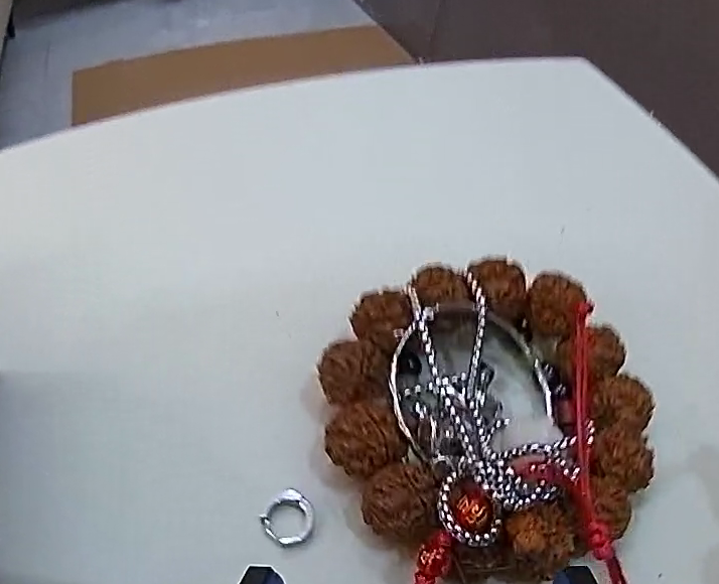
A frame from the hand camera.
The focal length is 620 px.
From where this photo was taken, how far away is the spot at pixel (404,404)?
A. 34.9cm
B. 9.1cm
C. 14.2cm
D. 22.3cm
C

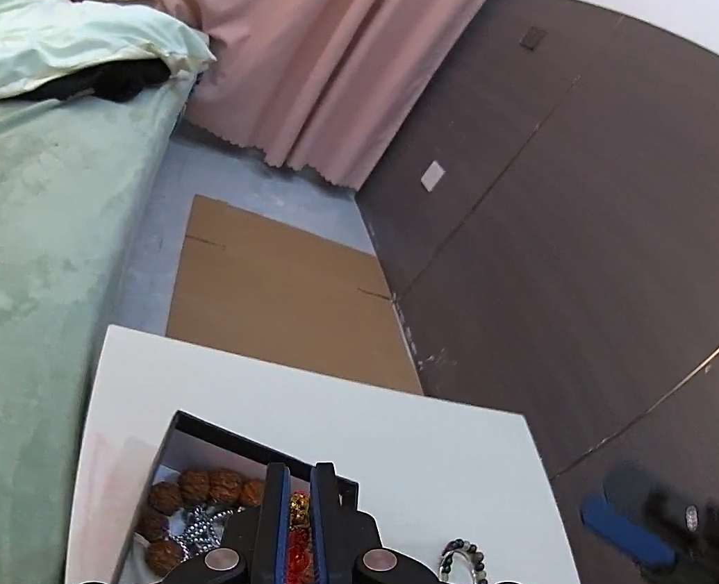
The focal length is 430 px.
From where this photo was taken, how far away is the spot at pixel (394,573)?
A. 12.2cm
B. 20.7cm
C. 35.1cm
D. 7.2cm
D

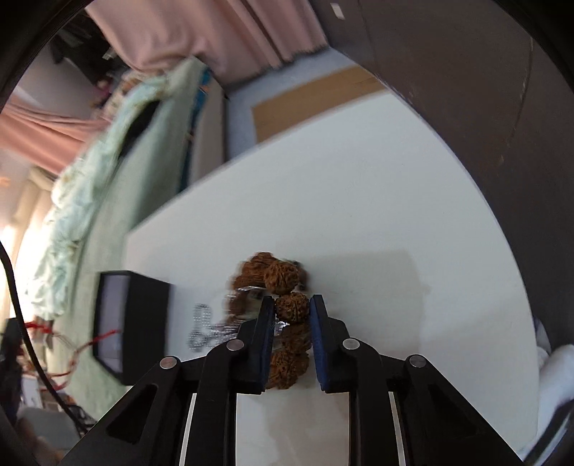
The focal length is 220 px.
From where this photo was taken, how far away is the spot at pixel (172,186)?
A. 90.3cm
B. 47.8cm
B

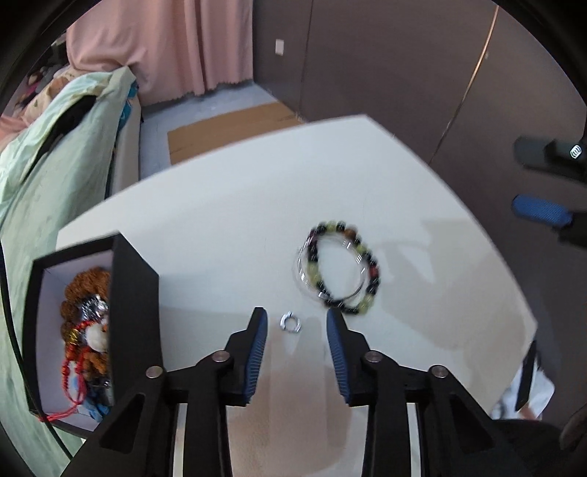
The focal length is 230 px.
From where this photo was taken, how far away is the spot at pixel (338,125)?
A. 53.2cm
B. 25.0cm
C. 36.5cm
B

